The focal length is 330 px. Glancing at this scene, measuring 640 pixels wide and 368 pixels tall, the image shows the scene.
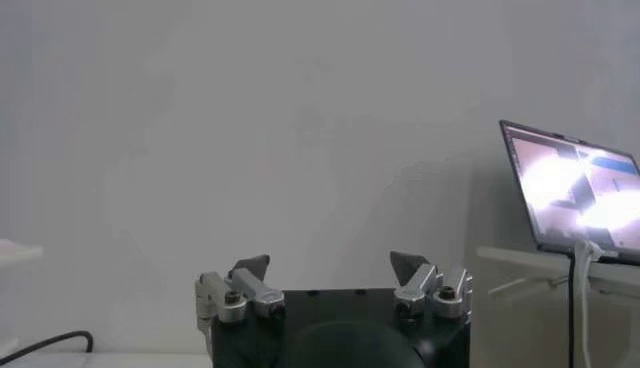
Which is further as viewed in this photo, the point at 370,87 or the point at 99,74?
the point at 370,87

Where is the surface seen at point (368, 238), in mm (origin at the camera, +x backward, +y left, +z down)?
(-651, -91, 96)

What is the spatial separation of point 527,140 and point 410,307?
647mm

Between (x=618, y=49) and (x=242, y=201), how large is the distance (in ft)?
3.783

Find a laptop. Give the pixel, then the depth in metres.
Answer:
[575, 196], 0.640 metres

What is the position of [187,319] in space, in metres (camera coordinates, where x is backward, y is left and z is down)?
(-0.535, 0.221, 0.212)

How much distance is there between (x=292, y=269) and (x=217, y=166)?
226 mm

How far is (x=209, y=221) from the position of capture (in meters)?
0.560

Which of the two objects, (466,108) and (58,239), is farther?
(466,108)

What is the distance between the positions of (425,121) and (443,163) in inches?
3.95

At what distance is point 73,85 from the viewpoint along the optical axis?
0.504m

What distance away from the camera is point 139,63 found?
1.759 ft

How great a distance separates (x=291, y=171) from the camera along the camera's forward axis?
0.613 meters

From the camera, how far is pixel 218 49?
0.580 m

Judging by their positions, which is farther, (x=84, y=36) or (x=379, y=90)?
(x=379, y=90)

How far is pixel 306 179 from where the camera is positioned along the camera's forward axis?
62.1cm

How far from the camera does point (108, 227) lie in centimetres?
51.3

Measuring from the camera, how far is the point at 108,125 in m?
0.519
